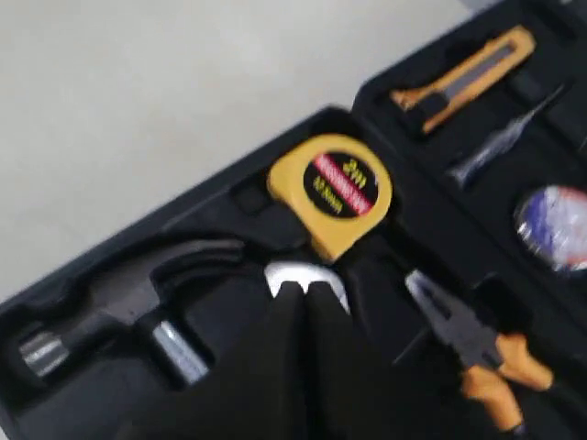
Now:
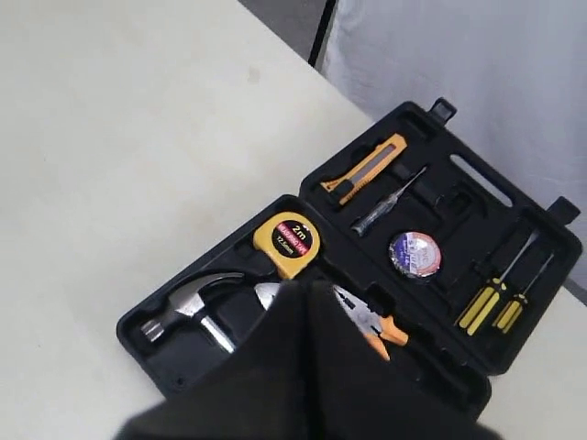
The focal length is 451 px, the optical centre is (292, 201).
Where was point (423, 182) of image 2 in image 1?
[561, 108]
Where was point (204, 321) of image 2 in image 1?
[157, 333]
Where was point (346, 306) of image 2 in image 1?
[435, 315]
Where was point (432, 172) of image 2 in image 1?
[574, 94]
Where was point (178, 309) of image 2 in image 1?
[105, 308]
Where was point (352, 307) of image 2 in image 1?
[448, 316]
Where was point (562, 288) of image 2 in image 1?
out of view
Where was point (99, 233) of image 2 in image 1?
out of view
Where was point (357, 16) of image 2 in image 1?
out of view
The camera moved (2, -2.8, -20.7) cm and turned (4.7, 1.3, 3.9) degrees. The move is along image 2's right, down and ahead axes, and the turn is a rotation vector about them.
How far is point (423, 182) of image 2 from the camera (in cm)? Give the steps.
In image 1: (561, 108)
Lens distortion: small
Corrected for the turn = (561, 108) rotated by (-4.7, -1.3, -3.9) degrees = (538, 130)
Shift in x = 538 − 423 = 115 px
Pixels from centre = 538 − 292 = 246 px
Depth = (focal length × move right − pixels from centre × move ahead) ÷ shift = (451 × 2 − 246 × (-20.7)) ÷ 115 = (902 − (-5092.2)) ÷ 115 = 5994.2 ÷ 115 = 52.1 cm
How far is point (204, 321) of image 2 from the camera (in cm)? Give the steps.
In image 1: (157, 333)
Lens distortion: small
Corrected for the turn = (157, 333) rotated by (-4.7, -1.3, -3.9) degrees = (153, 385)
Shift in y = 385 − 321 = 64 px
Pixels from centre = 385 − 201 = 184 px
Depth = (focal length × move down − pixels from centre × move ahead) ÷ shift = (451 × (-2.8) − 184 × (-20.7)) ÷ 64 = (-1262.8 − (-3808.8)) ÷ 64 = 2546 ÷ 64 = 39.8 cm
